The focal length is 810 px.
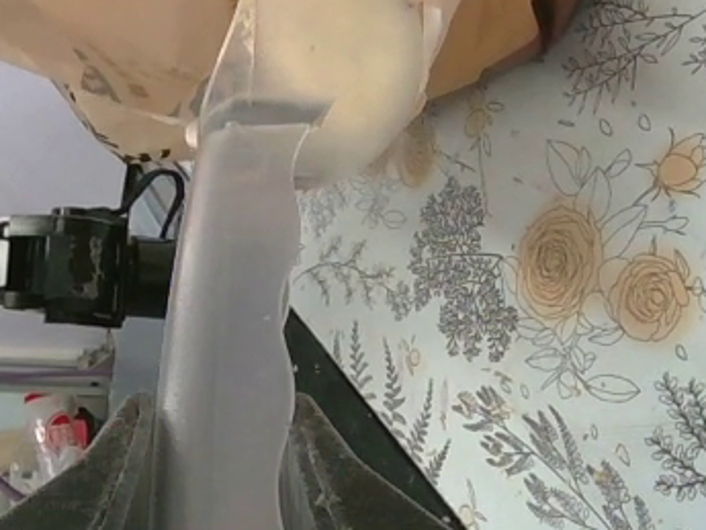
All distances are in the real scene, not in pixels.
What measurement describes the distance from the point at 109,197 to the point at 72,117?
99mm

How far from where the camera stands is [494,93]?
1.084ft

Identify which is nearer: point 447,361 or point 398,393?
point 447,361

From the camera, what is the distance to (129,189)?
2.892 feet

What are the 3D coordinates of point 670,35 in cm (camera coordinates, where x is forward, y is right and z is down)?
(25.9, 9.3, -6.8)

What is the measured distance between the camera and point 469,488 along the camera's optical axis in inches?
12.47

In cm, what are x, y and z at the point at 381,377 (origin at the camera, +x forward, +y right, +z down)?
(38.1, 1.2, 5.3)

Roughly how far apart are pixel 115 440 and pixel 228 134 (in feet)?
0.247

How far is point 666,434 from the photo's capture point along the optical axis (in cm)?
24.3

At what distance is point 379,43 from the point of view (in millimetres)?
178

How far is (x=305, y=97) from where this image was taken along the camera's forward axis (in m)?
0.171

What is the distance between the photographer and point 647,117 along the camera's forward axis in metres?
0.263

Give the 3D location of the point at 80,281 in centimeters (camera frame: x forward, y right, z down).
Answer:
(53.4, -18.7, 1.1)

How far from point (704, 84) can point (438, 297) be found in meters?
0.137

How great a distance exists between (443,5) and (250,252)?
0.252 feet

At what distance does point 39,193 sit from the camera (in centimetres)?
85.2

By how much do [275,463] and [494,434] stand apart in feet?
0.625

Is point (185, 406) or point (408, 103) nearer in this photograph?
point (185, 406)

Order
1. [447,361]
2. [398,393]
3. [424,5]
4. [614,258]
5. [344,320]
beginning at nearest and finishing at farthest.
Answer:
[424,5]
[614,258]
[447,361]
[398,393]
[344,320]

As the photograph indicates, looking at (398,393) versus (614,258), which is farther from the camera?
(398,393)

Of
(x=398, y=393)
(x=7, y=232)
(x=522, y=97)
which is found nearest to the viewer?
(x=522, y=97)

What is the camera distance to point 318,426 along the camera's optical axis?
11.9cm

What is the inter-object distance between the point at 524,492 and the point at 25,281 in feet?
1.250
